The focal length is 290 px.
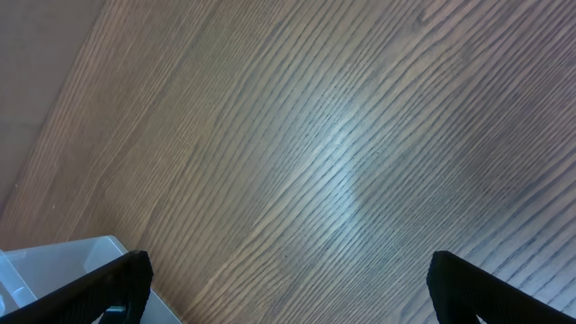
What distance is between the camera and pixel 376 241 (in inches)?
11.20

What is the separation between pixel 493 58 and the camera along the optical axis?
9.75 inches

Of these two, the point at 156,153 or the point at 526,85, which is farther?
the point at 156,153

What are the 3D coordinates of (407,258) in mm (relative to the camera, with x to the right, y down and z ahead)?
(115, 93, 275)

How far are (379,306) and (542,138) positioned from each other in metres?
0.206

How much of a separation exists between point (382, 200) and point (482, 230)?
0.087m

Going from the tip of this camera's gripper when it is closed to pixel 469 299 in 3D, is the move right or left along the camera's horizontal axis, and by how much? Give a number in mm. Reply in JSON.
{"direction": "right", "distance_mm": 48}

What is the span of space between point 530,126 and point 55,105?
605mm

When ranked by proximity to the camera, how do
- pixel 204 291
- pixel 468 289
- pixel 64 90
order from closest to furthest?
pixel 468 289
pixel 204 291
pixel 64 90

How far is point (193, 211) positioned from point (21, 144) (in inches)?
13.27

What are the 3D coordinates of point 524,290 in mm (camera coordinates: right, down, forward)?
(200, 109, 243)

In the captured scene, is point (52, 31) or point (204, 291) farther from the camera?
point (52, 31)

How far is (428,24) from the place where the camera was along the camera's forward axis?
26.5cm

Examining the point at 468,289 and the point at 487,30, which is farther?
the point at 487,30

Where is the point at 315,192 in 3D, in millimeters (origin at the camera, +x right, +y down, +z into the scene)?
(31, 33, 306)

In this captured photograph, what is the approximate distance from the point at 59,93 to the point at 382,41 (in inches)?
18.69

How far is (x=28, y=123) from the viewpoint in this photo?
1.481 feet

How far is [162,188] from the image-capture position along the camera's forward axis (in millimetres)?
378

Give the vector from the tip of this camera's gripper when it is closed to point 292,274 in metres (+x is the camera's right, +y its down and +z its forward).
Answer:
(0.007, 0.088, 0.221)

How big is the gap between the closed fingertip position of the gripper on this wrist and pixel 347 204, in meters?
0.209

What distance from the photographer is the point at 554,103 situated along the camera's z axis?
23.3 cm

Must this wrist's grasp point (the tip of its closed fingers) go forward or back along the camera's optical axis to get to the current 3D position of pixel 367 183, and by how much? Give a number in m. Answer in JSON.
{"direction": "forward", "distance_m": 0.192}

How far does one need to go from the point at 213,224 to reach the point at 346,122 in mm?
196

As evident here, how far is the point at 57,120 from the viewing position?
0.452m

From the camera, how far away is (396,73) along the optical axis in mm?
276

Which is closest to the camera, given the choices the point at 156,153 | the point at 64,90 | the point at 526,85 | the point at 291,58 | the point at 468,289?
the point at 468,289

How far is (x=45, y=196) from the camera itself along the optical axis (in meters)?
0.465
